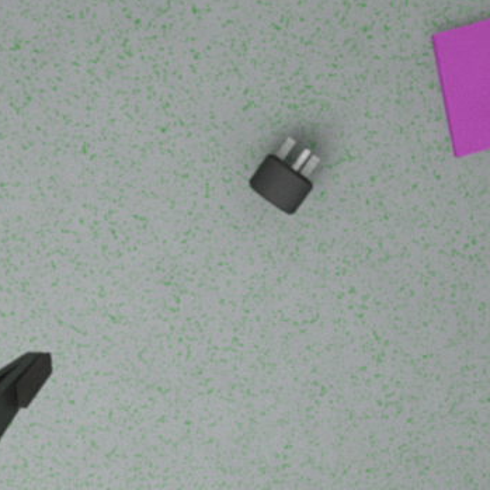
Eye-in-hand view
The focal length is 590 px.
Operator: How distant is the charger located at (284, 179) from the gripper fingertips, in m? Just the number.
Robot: 0.289
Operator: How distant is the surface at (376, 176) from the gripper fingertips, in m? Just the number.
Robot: 0.344
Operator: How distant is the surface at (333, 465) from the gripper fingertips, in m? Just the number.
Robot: 0.419
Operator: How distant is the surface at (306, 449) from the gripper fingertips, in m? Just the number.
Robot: 0.407
